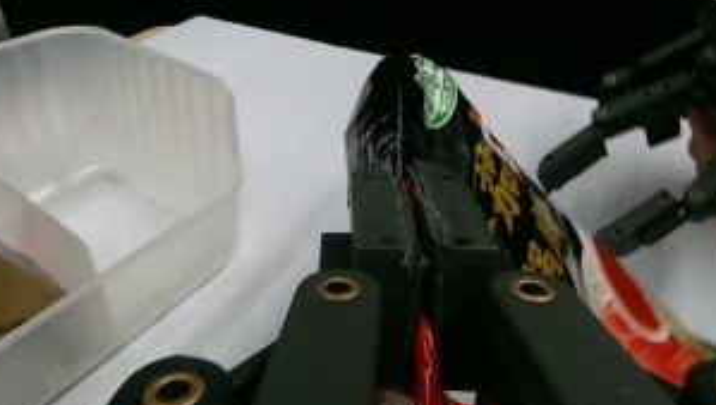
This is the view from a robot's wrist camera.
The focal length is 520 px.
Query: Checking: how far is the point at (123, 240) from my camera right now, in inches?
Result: 11.3 inches
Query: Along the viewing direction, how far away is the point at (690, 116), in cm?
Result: 29.2 centimetres
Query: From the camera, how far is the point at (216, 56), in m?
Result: 0.477 metres
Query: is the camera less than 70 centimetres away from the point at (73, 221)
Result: Yes
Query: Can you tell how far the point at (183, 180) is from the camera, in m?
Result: 0.298 metres
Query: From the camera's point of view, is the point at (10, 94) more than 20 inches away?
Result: No
